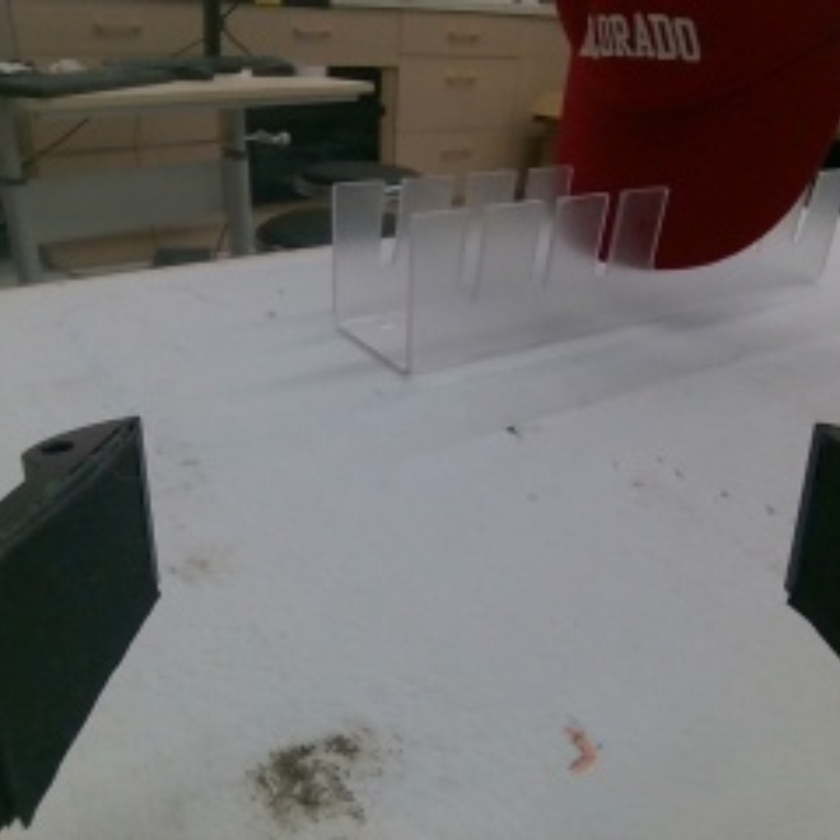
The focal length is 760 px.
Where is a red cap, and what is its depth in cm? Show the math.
Pixel: (712, 78)
Endpoints: (561, 134), (831, 134)
Span in pixels = 831 - 561 = 270 px
Real span ≈ 12.5 cm
Distance = focal length × real span / span in pixels = 760 × 12.5 / 270 = 35.2 cm
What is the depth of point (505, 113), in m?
3.100
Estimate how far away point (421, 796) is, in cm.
14.9
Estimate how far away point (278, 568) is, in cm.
21.0
